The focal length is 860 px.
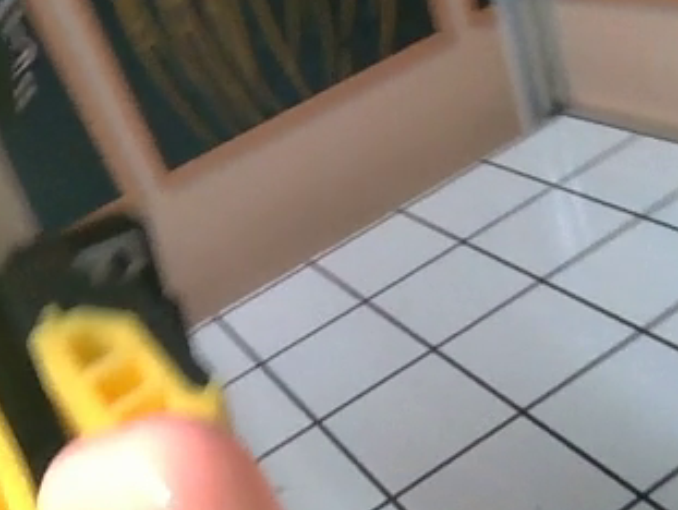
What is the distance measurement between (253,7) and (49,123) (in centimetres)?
20.8

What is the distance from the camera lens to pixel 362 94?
0.854 meters

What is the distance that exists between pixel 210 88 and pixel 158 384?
2.126 ft

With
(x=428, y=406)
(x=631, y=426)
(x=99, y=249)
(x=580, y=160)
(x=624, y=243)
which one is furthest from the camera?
(x=580, y=160)

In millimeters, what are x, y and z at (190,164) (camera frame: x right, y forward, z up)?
(-136, 790, 82)

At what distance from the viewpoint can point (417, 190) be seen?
0.868 metres

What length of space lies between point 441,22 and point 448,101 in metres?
0.077

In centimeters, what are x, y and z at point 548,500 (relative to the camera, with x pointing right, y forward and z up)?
(11.6, 47.4, -13.6)

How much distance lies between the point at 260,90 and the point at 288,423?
33.9 centimetres

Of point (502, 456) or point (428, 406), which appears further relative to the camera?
point (428, 406)

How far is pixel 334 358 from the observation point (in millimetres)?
650

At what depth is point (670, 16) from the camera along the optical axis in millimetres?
764

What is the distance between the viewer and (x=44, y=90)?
28.09 inches

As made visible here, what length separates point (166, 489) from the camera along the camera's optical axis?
112 millimetres

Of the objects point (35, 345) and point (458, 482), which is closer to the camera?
point (35, 345)

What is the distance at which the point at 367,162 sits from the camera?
2.865 feet

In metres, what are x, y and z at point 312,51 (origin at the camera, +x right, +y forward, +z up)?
(-0.025, 0.818, 0.188)

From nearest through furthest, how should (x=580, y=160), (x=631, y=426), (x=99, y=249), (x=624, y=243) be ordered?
(x=99, y=249) → (x=631, y=426) → (x=624, y=243) → (x=580, y=160)

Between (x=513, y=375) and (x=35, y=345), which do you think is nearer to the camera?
(x=35, y=345)

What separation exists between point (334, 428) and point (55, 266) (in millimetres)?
414

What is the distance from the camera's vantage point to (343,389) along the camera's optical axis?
61.5 cm

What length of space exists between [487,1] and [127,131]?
0.385 meters

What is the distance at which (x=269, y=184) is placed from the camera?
830mm
